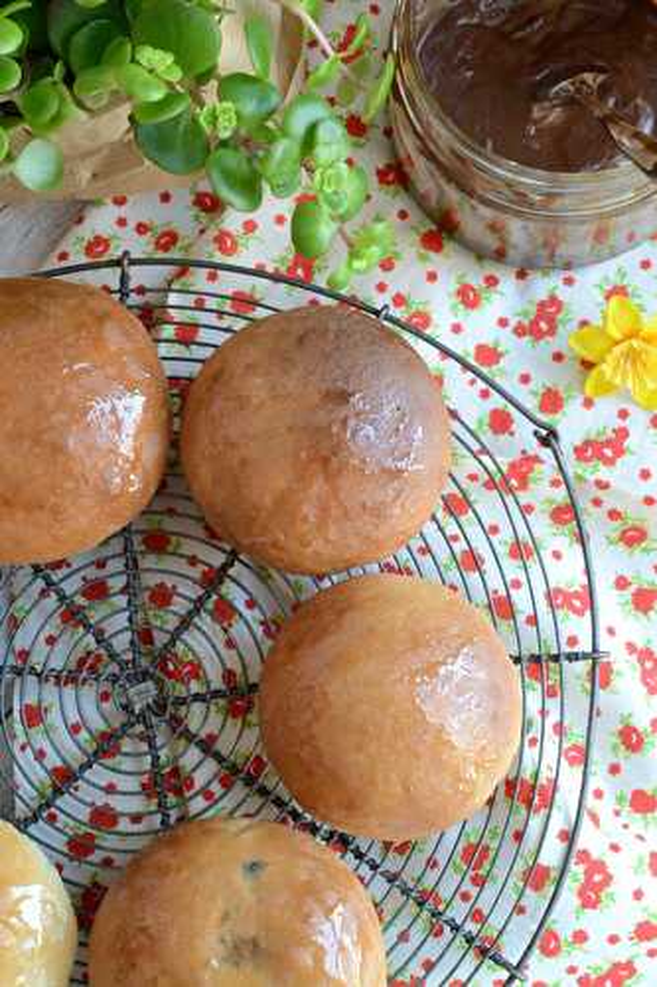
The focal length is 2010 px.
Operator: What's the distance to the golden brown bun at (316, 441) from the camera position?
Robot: About 64.2 cm.
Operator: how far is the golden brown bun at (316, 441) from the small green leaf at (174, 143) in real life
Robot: About 10.4 cm.
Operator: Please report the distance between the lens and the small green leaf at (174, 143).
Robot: About 61.1 cm.
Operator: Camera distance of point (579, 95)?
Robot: About 68.2 cm.
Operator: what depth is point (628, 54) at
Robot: About 68.5 cm.
